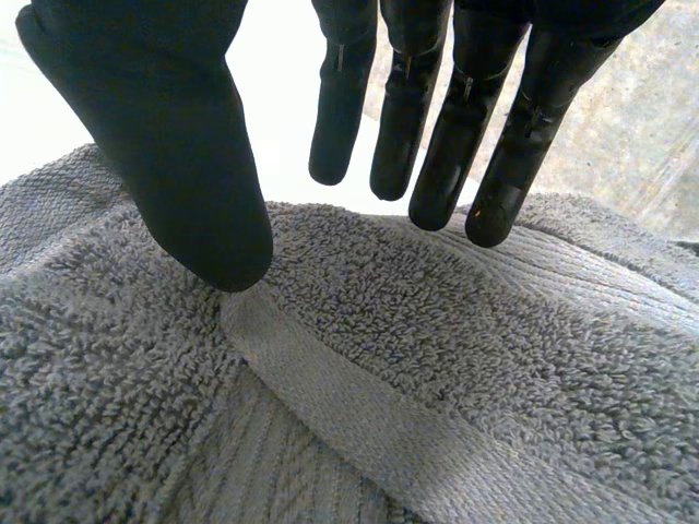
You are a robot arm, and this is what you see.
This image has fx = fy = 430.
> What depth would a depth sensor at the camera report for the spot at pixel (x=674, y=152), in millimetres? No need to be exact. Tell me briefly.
It's about 458 mm away.
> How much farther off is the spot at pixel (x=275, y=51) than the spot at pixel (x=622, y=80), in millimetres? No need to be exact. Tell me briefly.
It's 222 mm deeper.
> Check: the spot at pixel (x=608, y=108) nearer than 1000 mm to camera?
Yes.
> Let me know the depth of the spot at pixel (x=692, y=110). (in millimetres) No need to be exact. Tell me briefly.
Its depth is about 447 mm.
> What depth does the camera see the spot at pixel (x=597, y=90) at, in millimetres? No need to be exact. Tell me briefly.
The spot at pixel (x=597, y=90) sits about 507 mm away.
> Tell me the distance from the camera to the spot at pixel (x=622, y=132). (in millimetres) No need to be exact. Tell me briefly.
About 491 mm.
